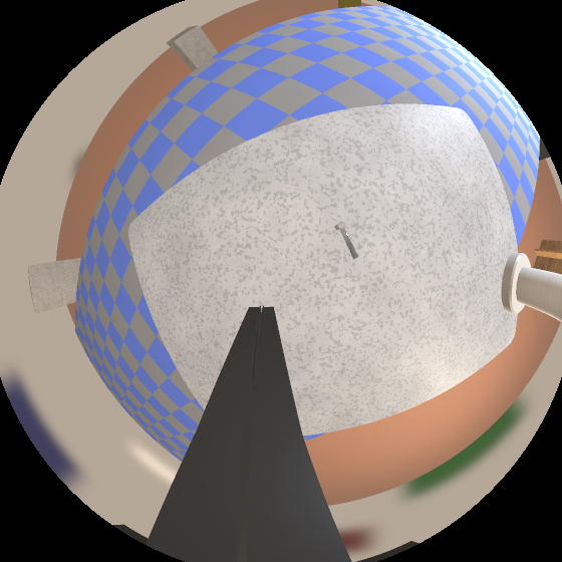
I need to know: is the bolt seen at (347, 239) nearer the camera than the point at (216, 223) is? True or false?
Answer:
true
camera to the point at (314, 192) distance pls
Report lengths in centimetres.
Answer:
15.8 centimetres
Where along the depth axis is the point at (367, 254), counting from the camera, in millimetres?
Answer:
158 millimetres
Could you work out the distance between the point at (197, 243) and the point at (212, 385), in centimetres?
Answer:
19.3 centimetres
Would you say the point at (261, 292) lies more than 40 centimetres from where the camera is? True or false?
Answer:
false
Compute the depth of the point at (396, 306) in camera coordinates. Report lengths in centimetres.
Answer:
16.0 centimetres
